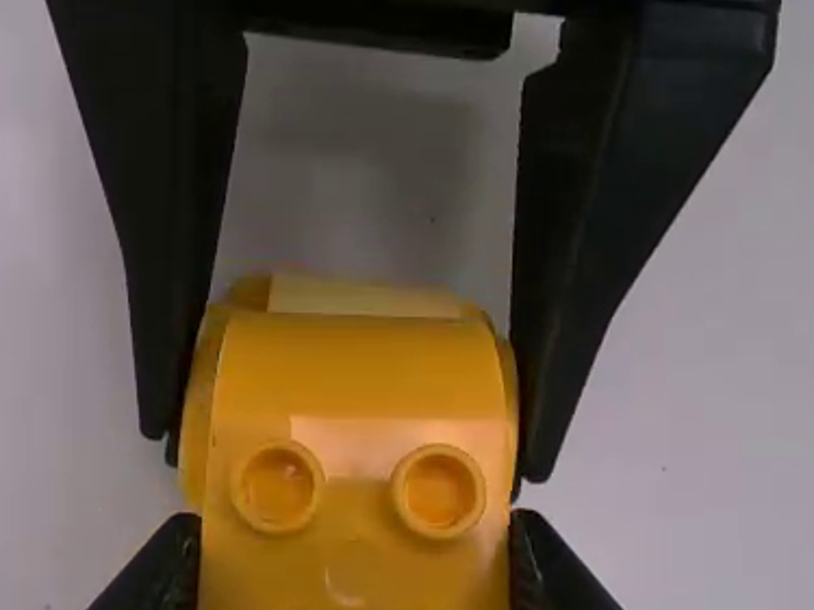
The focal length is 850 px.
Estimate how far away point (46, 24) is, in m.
0.200
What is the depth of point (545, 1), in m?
0.116
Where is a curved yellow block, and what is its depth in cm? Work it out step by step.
Location: (363, 576)
Edge pixels: (200, 522), (509, 522)
Span in pixels = 509 - 200 = 309 px
Physical span: about 3.3 cm
Depth = focal length * physical span / span in pixels = 850 * 3.3 / 309 = 9.1 cm
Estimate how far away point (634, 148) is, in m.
0.114
